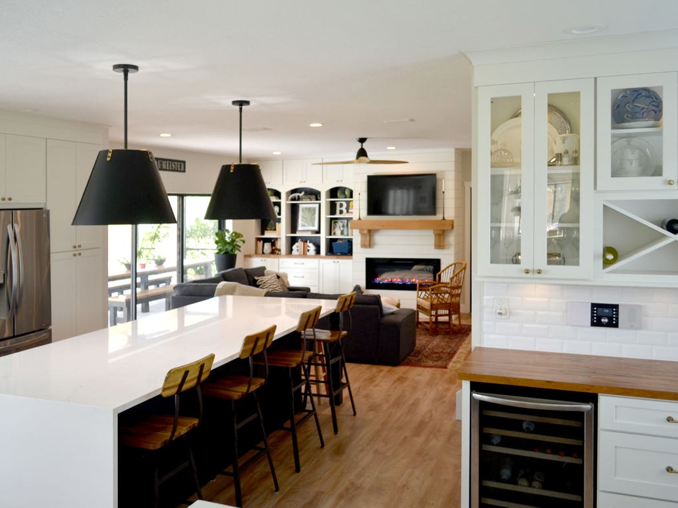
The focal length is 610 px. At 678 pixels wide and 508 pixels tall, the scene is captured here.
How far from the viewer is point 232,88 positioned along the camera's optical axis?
14.1ft

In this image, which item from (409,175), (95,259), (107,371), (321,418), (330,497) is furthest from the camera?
(409,175)

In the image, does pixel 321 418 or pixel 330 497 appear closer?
pixel 330 497

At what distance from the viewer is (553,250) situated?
3249 millimetres

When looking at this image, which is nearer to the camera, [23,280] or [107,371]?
[107,371]

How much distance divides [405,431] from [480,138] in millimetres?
2535

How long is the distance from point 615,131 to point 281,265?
8078 millimetres

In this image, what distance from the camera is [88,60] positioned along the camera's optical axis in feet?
11.4

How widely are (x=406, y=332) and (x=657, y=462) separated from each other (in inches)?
170

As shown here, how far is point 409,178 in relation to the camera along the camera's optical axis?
959 cm

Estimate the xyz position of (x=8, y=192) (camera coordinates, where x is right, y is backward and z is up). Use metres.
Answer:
(-2.93, -5.34, 0.55)

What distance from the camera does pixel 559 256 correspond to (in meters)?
3.24

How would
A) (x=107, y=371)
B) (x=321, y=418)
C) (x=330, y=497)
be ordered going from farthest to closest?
(x=321, y=418)
(x=330, y=497)
(x=107, y=371)

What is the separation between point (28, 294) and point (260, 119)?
268cm

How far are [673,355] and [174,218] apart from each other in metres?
2.79

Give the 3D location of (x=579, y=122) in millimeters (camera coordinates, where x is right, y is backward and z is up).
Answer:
(1248, -3178, 683)

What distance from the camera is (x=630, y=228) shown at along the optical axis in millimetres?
3414

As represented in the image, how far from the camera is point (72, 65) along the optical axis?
3583mm

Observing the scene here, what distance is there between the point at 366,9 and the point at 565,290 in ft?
6.15

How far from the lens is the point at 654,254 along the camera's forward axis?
3.39 meters

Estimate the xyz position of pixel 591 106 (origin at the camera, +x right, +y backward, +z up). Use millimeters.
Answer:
(1293, -3140, 759)

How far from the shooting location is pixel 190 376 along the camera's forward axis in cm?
294

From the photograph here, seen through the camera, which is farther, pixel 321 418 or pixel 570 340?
pixel 321 418
